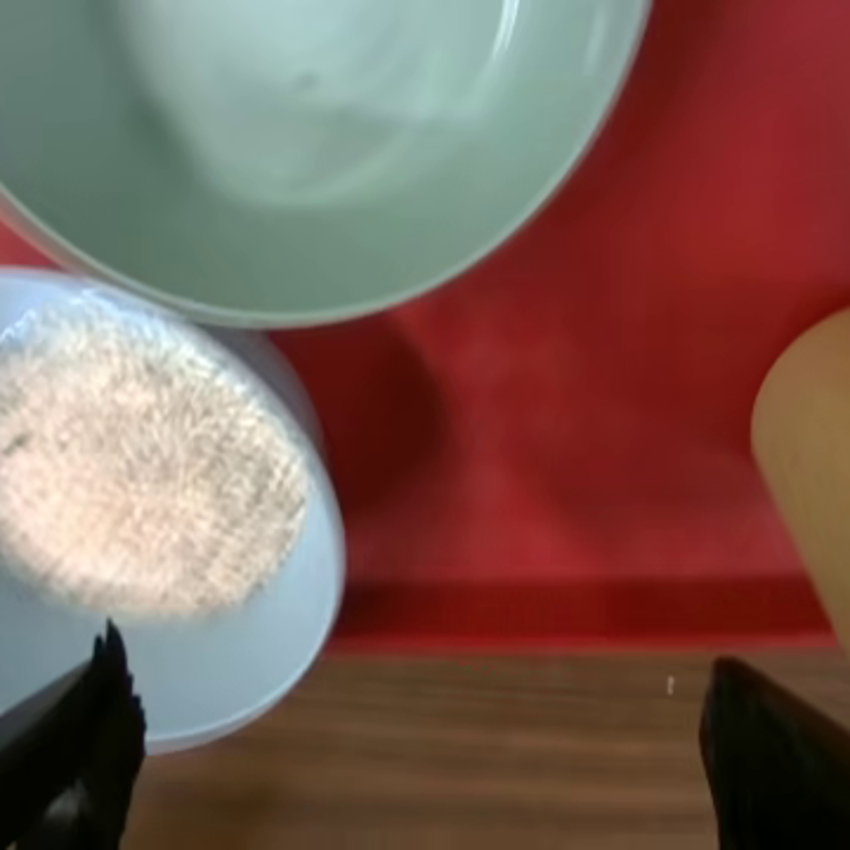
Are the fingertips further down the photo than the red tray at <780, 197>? yes
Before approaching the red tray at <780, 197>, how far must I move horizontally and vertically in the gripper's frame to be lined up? 0.081 m right and 0.044 m up
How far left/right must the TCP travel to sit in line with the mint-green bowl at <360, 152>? 0.013 m left
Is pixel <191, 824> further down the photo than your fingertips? yes
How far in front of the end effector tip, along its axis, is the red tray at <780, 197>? approx. 0.105 m
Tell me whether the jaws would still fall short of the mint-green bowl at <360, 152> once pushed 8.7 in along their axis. no
